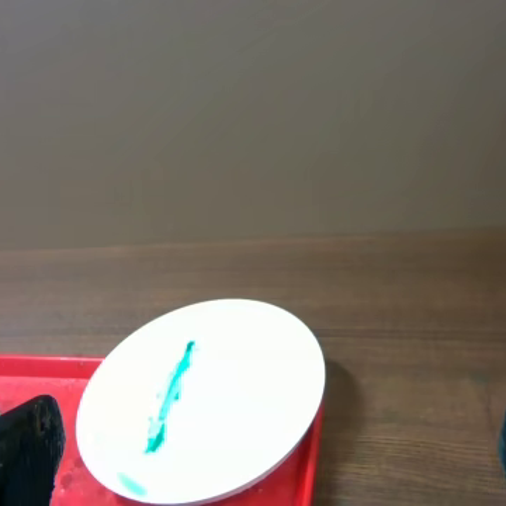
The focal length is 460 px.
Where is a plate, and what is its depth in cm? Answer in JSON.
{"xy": [203, 398], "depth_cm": 34.8}
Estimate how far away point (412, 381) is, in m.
0.36
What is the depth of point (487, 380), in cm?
35.0
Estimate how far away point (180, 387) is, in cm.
36.0
